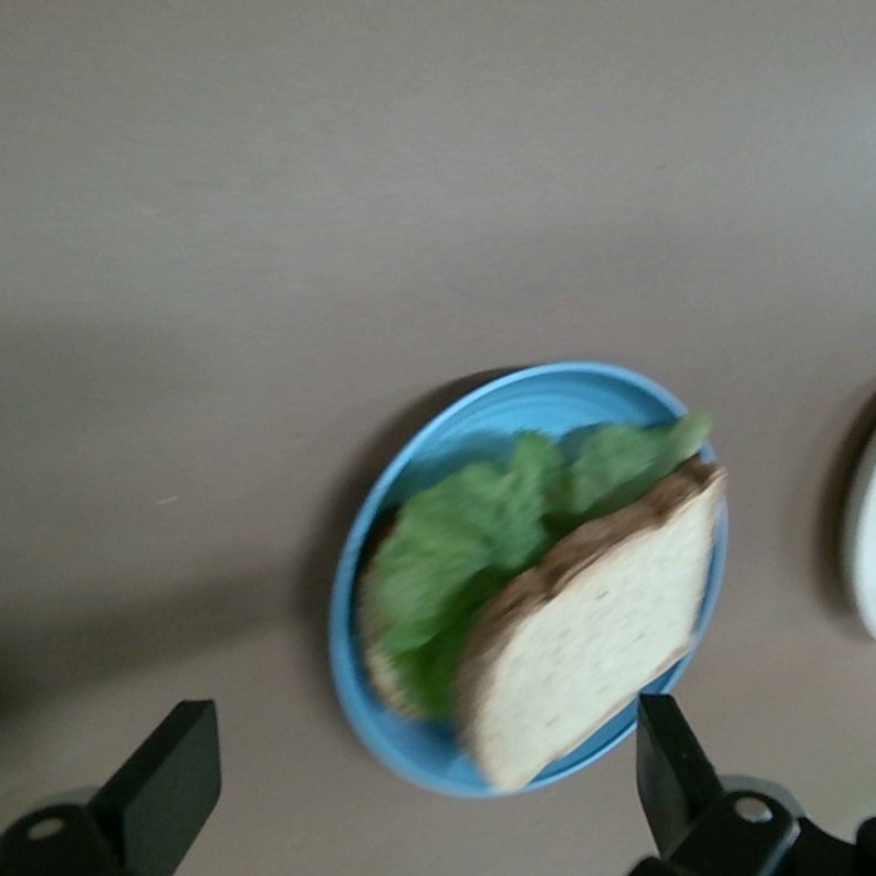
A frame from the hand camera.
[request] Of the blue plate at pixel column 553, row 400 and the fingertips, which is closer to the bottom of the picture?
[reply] The fingertips are nearer the bottom of the picture than the blue plate at pixel column 553, row 400.
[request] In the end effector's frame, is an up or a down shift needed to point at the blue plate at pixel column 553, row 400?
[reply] Move up.
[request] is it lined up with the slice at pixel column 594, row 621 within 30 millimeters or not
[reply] nope
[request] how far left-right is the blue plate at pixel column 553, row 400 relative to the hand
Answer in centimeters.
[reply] Probably 4.4 centimeters right.
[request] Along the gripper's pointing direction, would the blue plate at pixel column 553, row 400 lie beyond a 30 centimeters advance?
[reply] nope
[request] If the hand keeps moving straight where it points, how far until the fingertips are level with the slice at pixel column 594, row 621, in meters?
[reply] 0.109 meters or so.
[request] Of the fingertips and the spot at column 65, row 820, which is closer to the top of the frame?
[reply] The fingertips are nearer the top of the frame than the spot at column 65, row 820.
